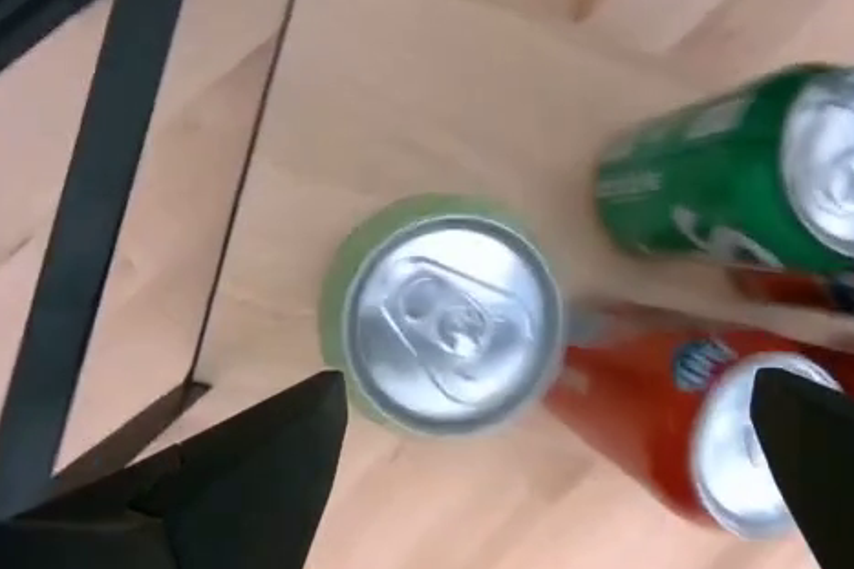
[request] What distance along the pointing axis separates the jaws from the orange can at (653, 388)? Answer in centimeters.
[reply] About 6.8 cm.
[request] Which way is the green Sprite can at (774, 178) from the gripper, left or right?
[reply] Right.
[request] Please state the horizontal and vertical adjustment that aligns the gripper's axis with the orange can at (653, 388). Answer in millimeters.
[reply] Right 38 mm, down 39 mm.
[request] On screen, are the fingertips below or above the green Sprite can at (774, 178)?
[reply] Below.
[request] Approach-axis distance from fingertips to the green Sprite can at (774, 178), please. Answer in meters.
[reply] About 0.072 m.
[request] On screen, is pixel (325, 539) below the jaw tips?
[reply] Yes.
